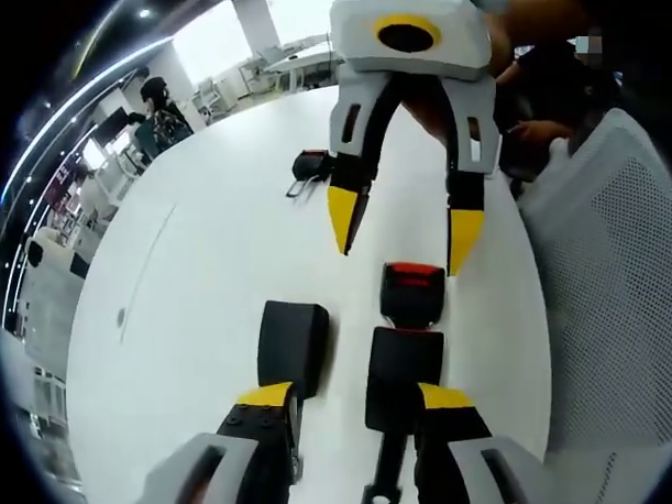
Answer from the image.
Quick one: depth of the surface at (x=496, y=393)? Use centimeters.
12.4 centimeters.
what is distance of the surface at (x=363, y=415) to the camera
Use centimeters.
14.4 centimeters.
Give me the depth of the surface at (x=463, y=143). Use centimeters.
10.8 centimeters.
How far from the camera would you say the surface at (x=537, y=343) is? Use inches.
5.2 inches.
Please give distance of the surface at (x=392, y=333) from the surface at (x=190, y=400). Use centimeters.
22.3 centimeters.
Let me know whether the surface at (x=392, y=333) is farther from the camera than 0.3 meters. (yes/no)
No.
